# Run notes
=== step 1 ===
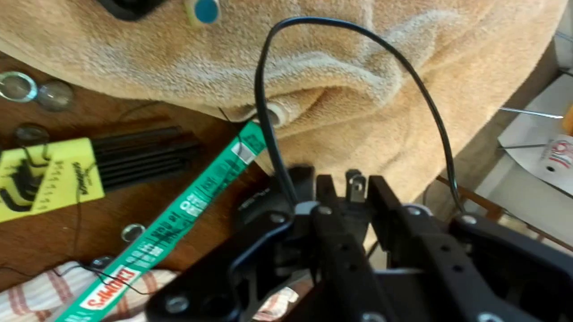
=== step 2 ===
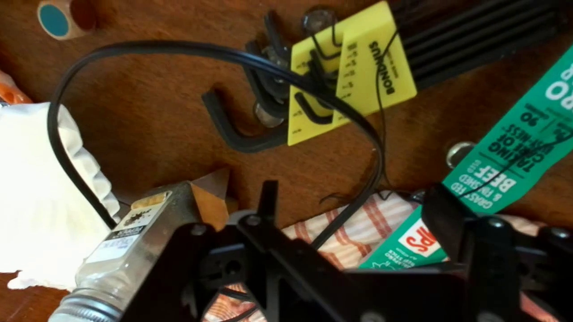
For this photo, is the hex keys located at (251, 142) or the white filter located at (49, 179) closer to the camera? The nearer one is the hex keys.
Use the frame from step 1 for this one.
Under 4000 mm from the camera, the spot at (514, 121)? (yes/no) yes
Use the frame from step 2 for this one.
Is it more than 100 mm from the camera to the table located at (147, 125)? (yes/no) yes
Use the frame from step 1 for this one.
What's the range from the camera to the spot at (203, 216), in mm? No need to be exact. 322 mm from the camera.
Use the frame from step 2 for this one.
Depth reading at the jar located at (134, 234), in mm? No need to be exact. Approximately 196 mm.
